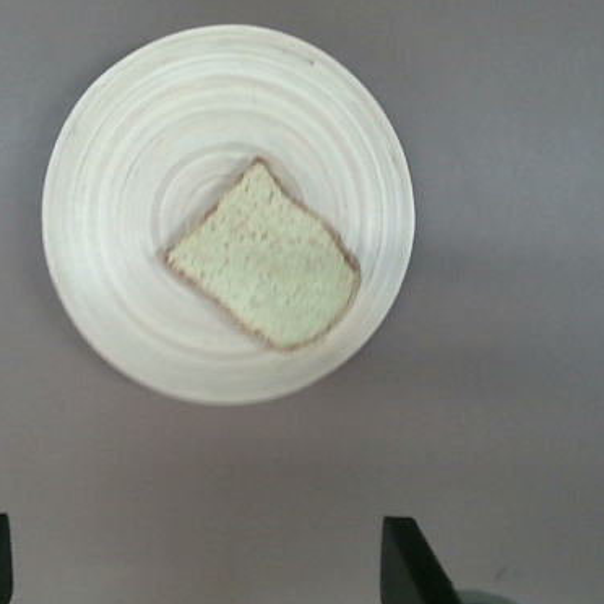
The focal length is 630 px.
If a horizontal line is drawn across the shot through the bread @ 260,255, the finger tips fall below it.
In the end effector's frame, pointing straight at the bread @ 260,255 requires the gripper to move up.
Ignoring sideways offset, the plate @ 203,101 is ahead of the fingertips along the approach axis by 35.9 centimetres.
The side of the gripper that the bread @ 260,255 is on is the right.
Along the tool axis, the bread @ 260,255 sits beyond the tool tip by 36.6 centimetres.
